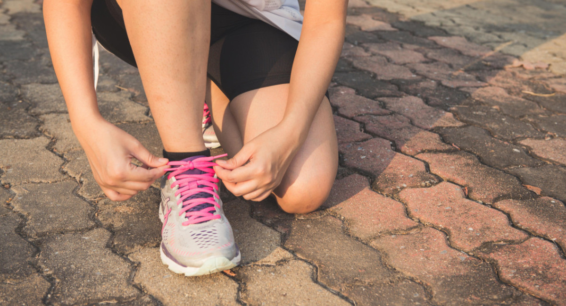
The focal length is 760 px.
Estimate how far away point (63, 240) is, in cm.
109.5
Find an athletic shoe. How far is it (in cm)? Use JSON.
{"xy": [195, 220], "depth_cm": 103.9}
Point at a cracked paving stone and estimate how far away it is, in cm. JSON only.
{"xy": [459, 216], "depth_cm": 118.8}
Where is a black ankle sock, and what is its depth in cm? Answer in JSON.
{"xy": [184, 155], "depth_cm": 107.7}
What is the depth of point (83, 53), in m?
1.096
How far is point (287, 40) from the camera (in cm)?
125.3
